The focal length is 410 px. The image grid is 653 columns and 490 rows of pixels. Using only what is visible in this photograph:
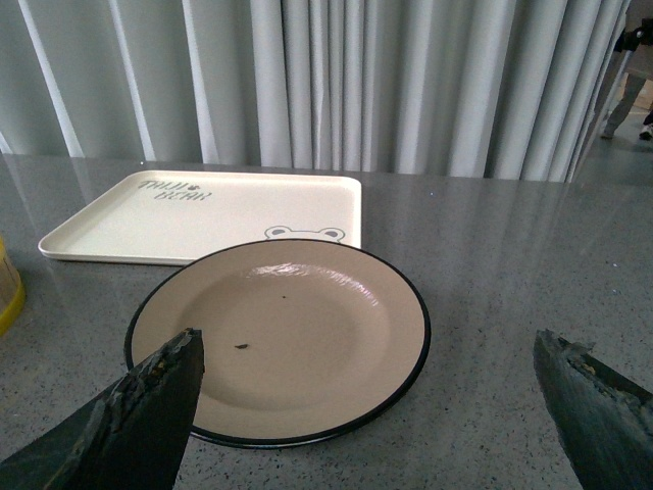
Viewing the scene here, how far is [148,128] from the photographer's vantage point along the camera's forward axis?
724mm

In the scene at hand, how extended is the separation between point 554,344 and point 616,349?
331mm

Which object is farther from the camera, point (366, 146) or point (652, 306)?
point (366, 146)

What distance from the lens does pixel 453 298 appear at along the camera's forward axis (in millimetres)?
409

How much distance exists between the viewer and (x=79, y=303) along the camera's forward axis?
0.40 meters

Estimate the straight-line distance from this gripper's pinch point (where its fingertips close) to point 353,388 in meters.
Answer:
0.19

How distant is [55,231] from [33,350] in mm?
199

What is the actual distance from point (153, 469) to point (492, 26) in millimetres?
687

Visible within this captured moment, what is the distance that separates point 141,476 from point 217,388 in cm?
23.4

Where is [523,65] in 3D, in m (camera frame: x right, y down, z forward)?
(0.302, -0.282, 0.616)

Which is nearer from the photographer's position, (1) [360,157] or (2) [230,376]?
(2) [230,376]

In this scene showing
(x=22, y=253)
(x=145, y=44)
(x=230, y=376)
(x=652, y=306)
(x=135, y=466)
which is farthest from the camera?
(x=145, y=44)

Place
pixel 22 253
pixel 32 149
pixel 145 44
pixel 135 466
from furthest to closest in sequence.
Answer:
pixel 32 149, pixel 145 44, pixel 22 253, pixel 135 466

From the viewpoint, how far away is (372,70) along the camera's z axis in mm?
630

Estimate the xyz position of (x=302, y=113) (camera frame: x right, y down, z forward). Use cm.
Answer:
(-4.1, -22.8, 68.1)

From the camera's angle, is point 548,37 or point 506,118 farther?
point 506,118

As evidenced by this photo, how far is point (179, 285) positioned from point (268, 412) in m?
0.15

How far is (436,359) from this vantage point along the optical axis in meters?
0.34

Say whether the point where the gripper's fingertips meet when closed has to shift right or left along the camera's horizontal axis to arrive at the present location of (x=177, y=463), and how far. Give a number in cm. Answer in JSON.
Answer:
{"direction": "left", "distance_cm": 4.0}

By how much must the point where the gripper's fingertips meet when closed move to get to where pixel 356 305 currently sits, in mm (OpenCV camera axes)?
(18, 26, 254)

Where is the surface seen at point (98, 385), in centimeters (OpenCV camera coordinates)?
(-17.6, 10.4, 31.0)

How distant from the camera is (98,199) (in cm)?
56.7

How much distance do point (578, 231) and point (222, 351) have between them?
0.48 m

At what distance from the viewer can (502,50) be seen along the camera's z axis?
0.60 m

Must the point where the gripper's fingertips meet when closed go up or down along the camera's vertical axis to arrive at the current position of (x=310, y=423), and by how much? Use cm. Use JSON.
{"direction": "down", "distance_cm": 8.1}

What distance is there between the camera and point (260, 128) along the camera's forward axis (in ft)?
2.33

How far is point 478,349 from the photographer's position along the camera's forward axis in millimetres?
348
